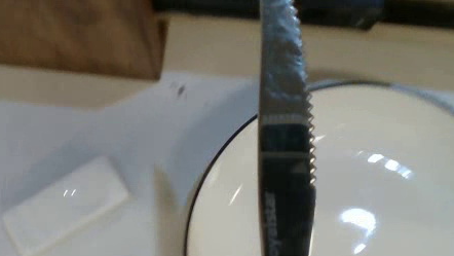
Prompt: Along whichever side is longest, how long is the white block, in cm? Round it.
Response: About 8 centimeters

Prompt: Give me the width of the white block, please. Answer in cm. Round it.
Response: About 3 centimeters

Prompt: At what distance from the camera does the white block appear, in cm? Round it.
Response: About 37 centimeters

